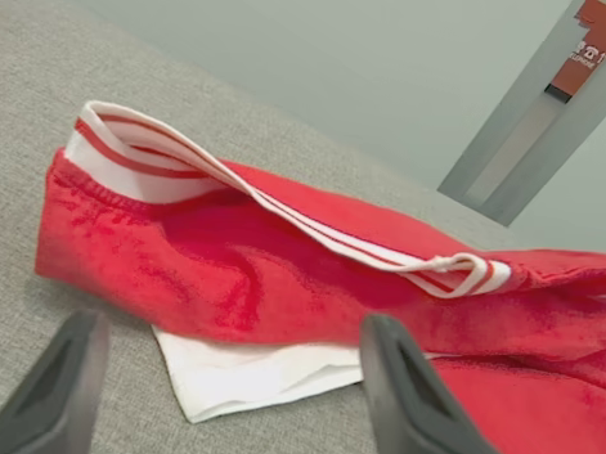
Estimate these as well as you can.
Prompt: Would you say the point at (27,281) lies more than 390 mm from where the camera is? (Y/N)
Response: N.

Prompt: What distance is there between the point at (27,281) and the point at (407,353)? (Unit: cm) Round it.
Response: 16

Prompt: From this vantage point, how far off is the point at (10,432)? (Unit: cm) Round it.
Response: 7

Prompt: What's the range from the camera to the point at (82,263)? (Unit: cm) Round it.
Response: 19

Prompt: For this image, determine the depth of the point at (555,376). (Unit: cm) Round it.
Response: 26

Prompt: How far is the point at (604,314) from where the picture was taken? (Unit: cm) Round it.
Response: 26

